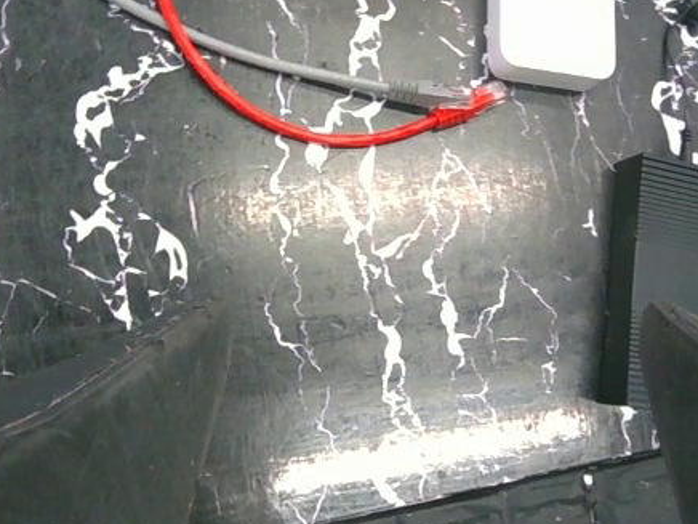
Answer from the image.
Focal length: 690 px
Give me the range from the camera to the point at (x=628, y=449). 37.3 cm
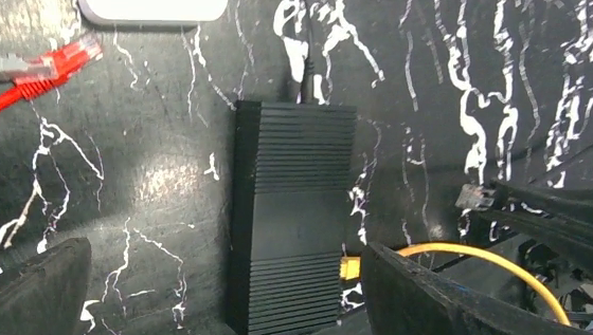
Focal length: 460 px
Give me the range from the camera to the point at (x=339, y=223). 28.7 cm
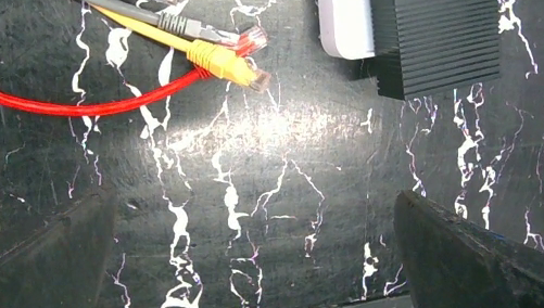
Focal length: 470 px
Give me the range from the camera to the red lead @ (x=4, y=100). 23.2 cm
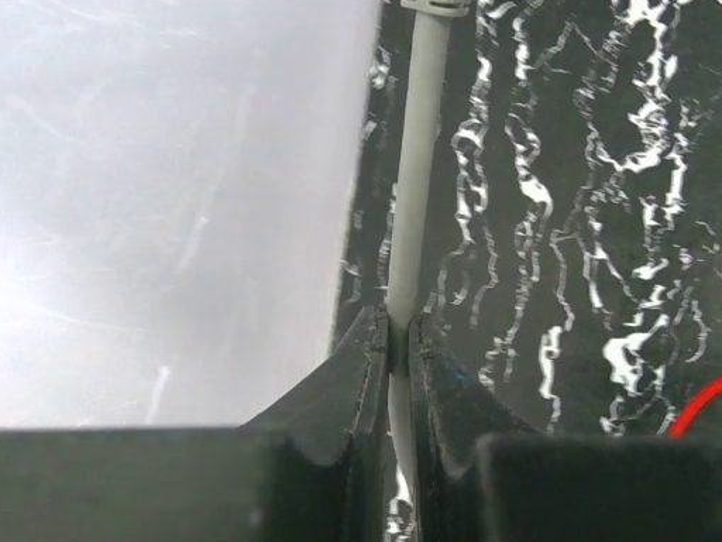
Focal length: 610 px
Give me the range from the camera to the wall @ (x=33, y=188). 38.4 cm
